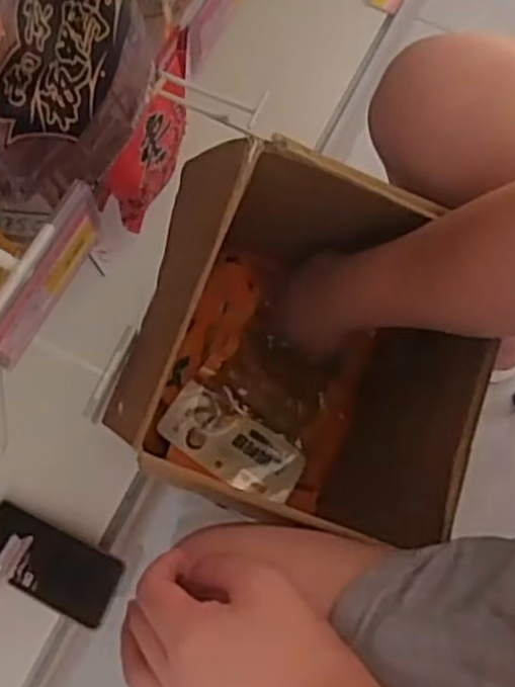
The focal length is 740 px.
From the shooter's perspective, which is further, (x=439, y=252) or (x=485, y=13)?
(x=485, y=13)

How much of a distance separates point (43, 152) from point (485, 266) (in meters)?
0.309

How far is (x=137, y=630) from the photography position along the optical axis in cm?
47.4

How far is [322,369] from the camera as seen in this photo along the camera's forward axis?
0.861m

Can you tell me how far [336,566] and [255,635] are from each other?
94 millimetres

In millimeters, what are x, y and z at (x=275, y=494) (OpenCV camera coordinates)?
(13, 155, 844)

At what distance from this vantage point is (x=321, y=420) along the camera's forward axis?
0.863 metres

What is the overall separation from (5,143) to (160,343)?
0.211 meters

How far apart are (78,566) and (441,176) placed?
0.582 m

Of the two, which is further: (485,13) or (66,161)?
(485,13)

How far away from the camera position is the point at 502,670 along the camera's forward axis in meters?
0.436

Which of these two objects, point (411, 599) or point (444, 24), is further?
point (444, 24)

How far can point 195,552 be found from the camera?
1.650 ft

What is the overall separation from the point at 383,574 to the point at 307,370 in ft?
1.261

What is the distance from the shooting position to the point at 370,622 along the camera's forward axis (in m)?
0.454

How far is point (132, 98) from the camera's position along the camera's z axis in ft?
1.848

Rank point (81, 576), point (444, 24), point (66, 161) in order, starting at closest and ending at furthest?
1. point (66, 161)
2. point (81, 576)
3. point (444, 24)

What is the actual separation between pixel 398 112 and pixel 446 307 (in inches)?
6.87

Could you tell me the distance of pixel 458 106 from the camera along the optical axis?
23.49 inches

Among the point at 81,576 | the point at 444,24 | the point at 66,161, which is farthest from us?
the point at 444,24

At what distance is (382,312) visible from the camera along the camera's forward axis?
59.8 cm

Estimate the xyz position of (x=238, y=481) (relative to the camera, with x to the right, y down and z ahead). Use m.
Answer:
(-0.027, 0.141, 0.833)

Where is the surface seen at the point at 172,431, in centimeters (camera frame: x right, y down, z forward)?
(-9.7, 9.1, 82.5)
